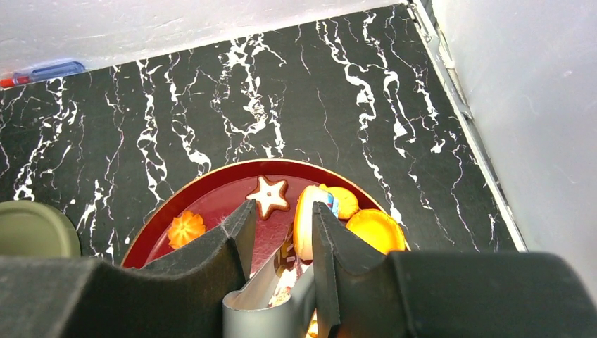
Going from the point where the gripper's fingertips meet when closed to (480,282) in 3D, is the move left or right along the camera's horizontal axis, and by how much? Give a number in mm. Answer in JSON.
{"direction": "right", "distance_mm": 27}

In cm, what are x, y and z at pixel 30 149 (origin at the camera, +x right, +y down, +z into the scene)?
(-34.9, -2.9, 39.2)

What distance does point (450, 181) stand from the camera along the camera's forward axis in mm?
341

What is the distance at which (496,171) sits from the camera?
357mm

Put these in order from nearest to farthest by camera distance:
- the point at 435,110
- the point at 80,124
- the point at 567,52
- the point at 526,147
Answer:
1. the point at 567,52
2. the point at 526,147
3. the point at 435,110
4. the point at 80,124

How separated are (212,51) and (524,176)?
1.375 ft

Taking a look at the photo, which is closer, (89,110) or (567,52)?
(567,52)

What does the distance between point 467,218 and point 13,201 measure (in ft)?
1.685

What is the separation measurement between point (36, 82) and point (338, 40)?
43.4cm

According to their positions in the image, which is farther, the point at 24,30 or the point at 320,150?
the point at 24,30

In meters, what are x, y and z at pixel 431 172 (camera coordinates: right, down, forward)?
(0.151, 0.001, 0.346)

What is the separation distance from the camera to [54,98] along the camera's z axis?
0.419m

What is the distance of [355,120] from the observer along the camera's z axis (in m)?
0.376

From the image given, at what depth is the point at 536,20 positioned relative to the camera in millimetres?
278

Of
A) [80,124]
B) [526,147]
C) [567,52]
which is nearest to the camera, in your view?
[567,52]

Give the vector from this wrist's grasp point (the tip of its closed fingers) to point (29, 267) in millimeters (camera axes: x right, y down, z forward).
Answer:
(-21, -7, -116)

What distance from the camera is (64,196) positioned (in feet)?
1.198

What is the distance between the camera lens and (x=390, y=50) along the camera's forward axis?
41.0cm

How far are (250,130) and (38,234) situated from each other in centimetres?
26.8

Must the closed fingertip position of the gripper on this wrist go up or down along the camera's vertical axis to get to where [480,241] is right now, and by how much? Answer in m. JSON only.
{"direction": "down", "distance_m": 0.054}

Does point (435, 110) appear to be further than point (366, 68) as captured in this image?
No

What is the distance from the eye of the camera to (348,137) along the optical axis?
0.368 meters

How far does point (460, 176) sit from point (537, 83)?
0.114 metres

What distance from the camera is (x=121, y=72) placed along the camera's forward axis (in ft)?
1.405

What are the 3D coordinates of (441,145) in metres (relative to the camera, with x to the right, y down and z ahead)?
(0.166, -0.031, 0.356)

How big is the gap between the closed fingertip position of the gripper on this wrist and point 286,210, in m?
0.185

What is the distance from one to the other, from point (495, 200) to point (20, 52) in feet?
2.073
